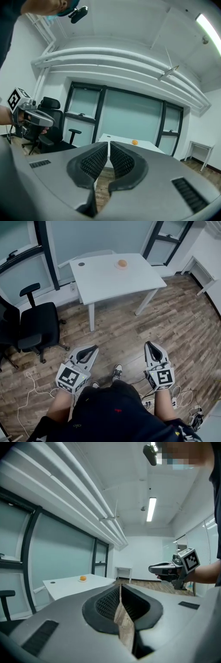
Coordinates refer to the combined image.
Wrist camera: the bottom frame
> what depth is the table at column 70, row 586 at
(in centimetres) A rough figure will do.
Approximately 68 cm
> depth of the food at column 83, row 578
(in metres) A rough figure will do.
Approximately 0.94 m
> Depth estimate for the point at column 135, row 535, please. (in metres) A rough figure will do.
Approximately 3.56 m
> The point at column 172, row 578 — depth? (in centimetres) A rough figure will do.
Approximately 19 cm
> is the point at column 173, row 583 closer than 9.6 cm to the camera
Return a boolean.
False
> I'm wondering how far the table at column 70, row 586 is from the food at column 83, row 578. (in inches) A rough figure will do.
Approximately 10 in
